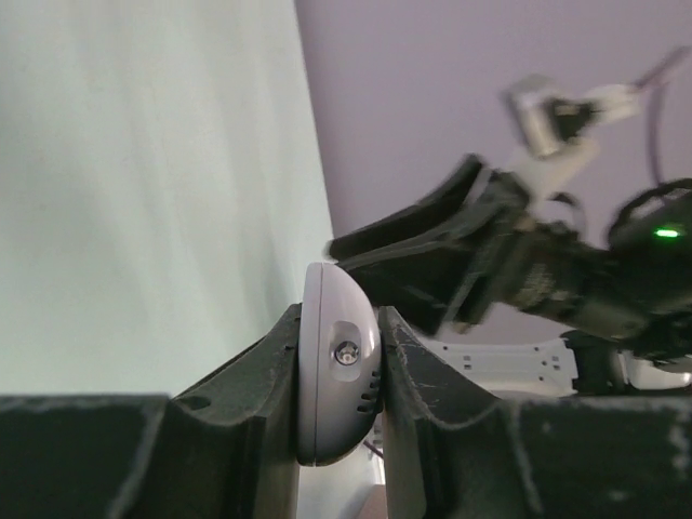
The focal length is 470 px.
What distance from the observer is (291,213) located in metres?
0.66

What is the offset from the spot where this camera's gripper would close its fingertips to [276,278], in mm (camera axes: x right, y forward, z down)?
(-88, 440, 5)

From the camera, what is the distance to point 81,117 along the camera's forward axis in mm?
321

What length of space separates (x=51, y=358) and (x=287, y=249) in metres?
0.37

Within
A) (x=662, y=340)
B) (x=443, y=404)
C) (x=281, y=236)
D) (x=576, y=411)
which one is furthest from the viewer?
(x=281, y=236)

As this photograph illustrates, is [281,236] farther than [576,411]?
Yes

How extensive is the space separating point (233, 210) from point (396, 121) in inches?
16.22

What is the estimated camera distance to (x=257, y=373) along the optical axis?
93 millimetres

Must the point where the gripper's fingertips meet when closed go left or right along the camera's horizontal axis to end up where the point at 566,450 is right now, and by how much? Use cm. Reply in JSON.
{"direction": "right", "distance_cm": 1.6}

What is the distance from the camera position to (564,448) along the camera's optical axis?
0.108 ft

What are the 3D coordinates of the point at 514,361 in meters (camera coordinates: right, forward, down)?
(0.188, 0.517, 0.114)

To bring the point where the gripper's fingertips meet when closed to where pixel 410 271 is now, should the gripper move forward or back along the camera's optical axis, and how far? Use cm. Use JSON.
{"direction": "forward", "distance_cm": 13.0}

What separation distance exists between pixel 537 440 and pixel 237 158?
528mm

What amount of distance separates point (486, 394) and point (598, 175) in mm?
770

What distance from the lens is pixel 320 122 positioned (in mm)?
844

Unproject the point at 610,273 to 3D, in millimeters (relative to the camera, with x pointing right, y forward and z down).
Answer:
(160, 279, 8)

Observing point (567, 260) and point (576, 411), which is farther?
point (567, 260)

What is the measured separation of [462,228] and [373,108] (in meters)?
0.60

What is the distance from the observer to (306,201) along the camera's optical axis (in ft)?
2.37

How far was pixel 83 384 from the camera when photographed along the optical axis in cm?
29.7

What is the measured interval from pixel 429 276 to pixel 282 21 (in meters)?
0.60

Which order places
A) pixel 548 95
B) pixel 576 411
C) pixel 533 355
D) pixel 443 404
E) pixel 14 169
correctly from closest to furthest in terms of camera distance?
pixel 576 411
pixel 443 404
pixel 548 95
pixel 14 169
pixel 533 355

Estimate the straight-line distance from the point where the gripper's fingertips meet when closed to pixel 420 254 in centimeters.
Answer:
13.3

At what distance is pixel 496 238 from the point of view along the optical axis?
257mm

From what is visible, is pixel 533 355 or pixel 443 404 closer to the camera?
pixel 443 404

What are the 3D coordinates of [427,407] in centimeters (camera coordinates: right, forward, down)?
(1.3, 7.4, 2.4)

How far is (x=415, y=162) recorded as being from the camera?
0.81m
